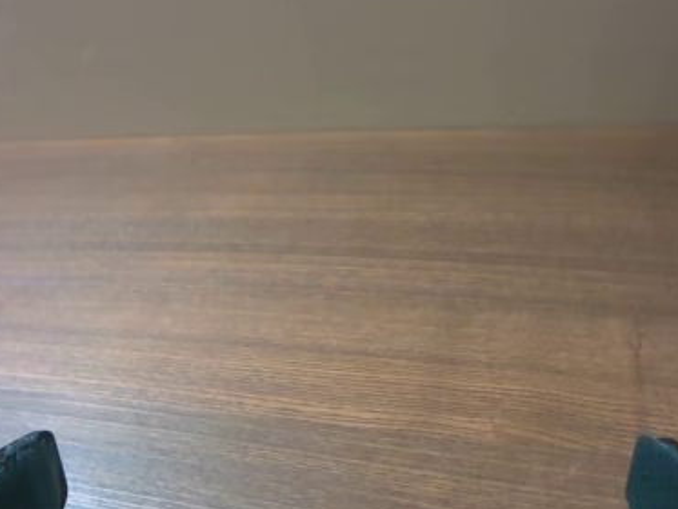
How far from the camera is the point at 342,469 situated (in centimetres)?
29.3

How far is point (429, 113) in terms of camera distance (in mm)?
597

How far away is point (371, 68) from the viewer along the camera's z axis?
58.4 cm

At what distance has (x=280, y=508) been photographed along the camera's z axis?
0.280m

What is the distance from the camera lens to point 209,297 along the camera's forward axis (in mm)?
425

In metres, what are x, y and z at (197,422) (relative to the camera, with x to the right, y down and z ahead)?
(-0.078, 0.093, 0.331)

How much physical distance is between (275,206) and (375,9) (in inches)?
8.26

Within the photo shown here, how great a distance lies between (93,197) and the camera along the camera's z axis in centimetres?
58.3

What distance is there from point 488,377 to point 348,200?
0.746 feet

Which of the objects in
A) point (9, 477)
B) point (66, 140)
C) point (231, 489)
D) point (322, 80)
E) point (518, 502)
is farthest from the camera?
point (66, 140)

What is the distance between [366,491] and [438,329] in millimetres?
117

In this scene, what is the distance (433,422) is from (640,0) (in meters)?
0.415

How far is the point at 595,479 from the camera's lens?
0.881 feet

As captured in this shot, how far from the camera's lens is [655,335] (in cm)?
33.4

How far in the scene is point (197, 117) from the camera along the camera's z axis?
665 mm

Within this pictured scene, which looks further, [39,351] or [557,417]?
[39,351]

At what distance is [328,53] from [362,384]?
0.372 metres

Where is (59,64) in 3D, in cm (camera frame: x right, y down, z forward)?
(-31.3, -21.3, 66.6)

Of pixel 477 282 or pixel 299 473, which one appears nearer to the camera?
pixel 299 473

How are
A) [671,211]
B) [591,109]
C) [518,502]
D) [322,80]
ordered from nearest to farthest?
[518,502] → [671,211] → [591,109] → [322,80]

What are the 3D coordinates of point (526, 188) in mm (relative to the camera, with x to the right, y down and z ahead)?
(157, -55, 486)

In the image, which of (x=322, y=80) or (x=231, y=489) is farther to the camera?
(x=322, y=80)

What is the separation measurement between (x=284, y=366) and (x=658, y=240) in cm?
27.2
